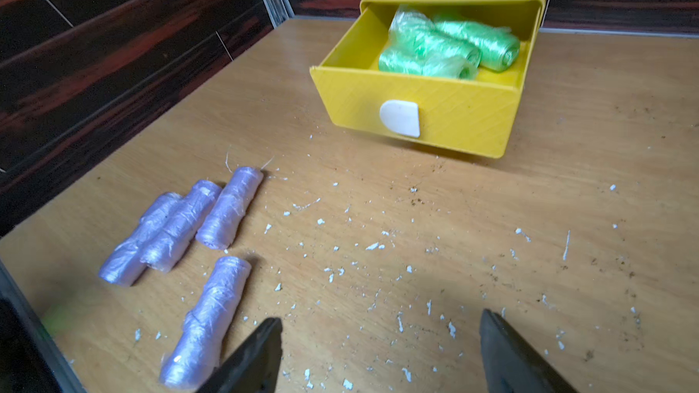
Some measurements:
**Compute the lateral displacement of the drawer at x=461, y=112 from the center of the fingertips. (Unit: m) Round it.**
0.07 meters to the right.

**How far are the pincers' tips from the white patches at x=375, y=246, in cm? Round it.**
The fingertips are 19 centimeters from the white patches at x=375, y=246.

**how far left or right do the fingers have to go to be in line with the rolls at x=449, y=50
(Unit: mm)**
Roughly 75 millimeters to the right.

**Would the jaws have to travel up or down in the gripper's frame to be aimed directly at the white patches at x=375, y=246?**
For pointing at the white patches at x=375, y=246, the required vertical shift in the tool frame is down.

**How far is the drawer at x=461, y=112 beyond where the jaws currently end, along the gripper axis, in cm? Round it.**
Still 15 centimeters.

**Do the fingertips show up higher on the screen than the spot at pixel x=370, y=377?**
Yes.

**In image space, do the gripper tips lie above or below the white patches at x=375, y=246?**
In the photo, the gripper tips are below the white patches at x=375, y=246.

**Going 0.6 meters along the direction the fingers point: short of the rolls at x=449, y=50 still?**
no

